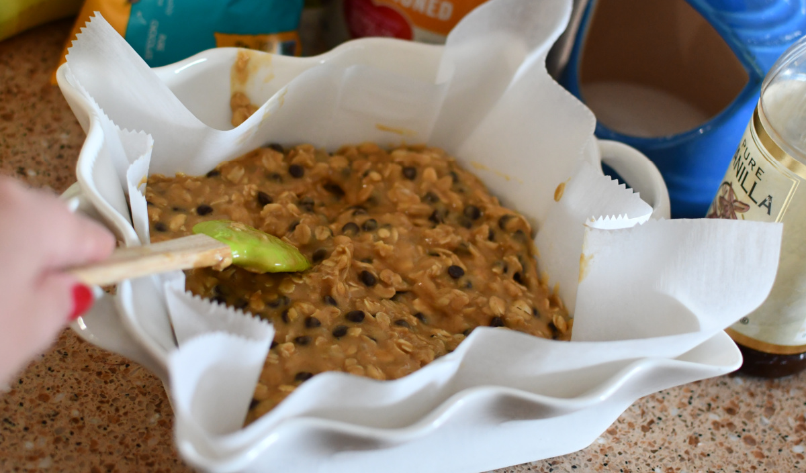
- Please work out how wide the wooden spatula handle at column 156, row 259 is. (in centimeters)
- 1.1 centimetres
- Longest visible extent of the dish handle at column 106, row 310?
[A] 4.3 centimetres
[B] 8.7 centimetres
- B
